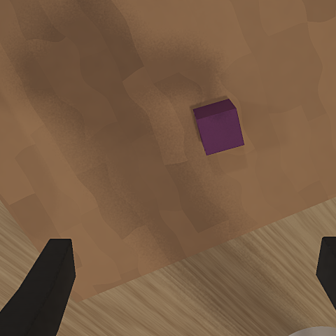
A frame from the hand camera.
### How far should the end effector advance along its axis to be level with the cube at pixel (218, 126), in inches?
about 5.7 in

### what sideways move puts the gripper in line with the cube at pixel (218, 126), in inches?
right 1.0 in

